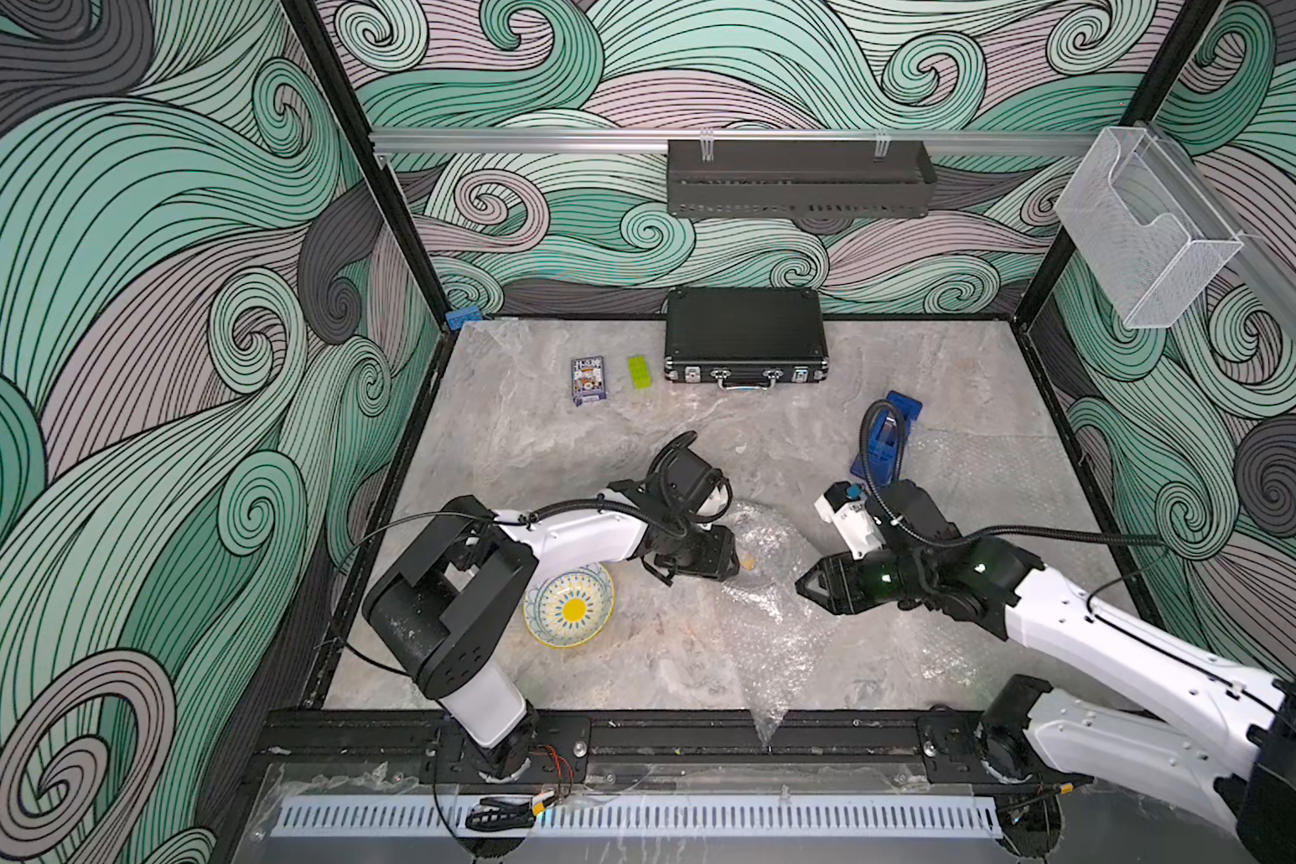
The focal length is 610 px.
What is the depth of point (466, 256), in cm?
117.7
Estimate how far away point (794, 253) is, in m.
1.178
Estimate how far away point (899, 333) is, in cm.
121.9
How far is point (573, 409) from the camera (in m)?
1.101
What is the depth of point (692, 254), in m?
1.179
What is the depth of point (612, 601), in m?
0.820
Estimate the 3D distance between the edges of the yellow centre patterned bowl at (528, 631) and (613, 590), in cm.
12.1
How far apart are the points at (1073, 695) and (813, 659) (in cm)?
30.5
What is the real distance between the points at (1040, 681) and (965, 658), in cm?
15.5
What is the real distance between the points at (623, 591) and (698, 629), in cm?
12.3
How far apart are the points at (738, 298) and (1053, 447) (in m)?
0.622
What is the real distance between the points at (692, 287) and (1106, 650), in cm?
89.6
